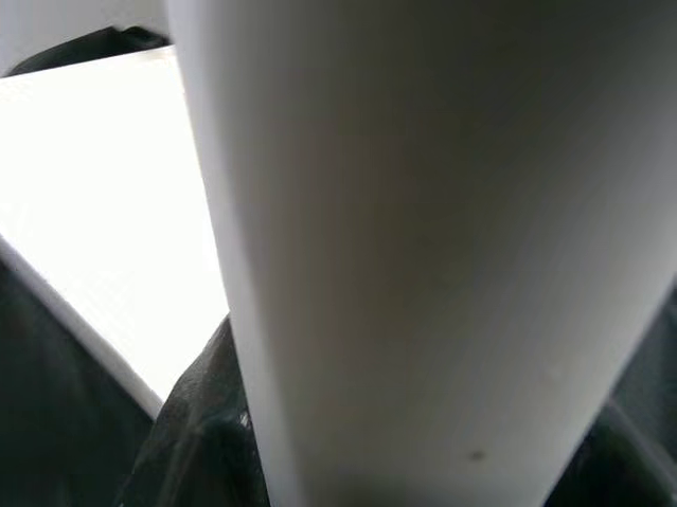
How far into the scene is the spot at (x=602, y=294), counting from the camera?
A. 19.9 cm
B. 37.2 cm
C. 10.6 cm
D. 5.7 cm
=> D.
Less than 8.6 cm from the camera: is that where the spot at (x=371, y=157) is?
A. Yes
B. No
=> A.
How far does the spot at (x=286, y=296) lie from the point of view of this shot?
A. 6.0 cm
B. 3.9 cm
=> A.
